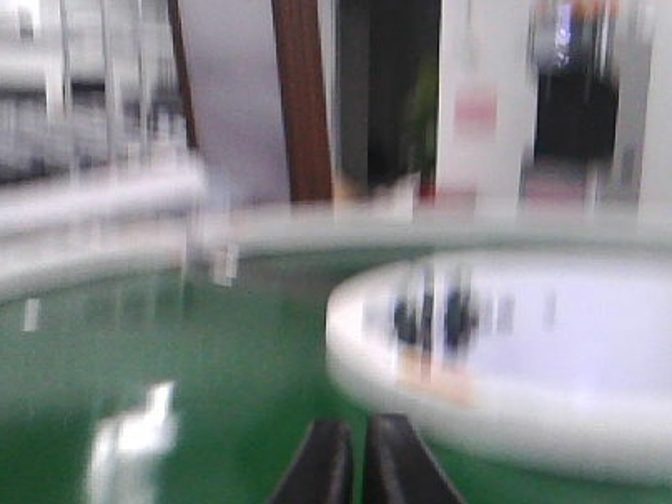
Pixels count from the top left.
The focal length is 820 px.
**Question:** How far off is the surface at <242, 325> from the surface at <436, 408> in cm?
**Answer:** 37.4 centimeters

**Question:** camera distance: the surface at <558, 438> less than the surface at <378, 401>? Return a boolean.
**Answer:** True

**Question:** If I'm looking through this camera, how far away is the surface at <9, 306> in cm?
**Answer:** 104.9 centimeters

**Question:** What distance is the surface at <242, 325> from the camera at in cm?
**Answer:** 98.7 centimeters

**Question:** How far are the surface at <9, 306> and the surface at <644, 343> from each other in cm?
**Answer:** 84.1 centimeters

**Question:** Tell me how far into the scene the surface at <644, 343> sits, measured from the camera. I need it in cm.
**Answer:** 112.4 centimeters

